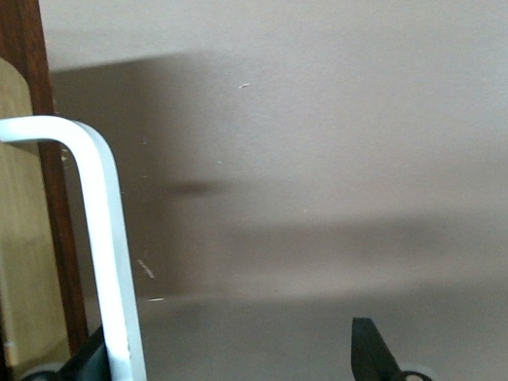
(1) Say the move that gets the fingers lined up with the white handle near (107, 267).
Solution: To center the white handle near (107, 267) on the tool axis, the gripper moves 0.041 metres left and 0.039 metres up.
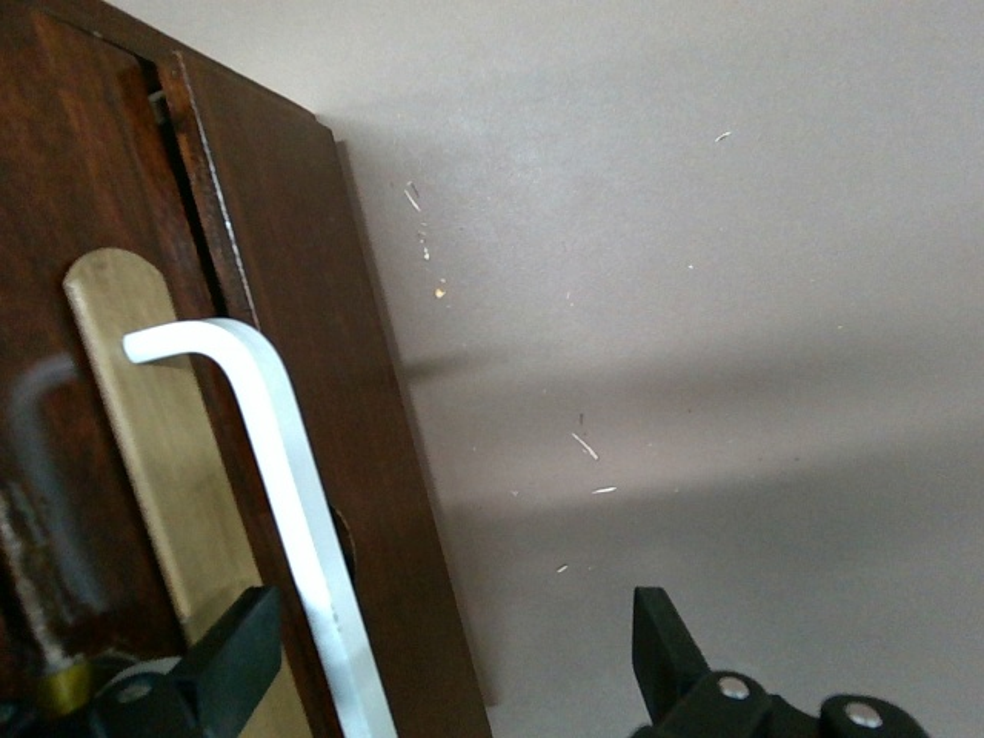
(2) Say the move that gets the fingers lined up with the pale oblong backplate near (146, 463).
Solution: To center the pale oblong backplate near (146, 463) on the tool axis, the gripper moves 0.070 metres left and 0.044 metres up.
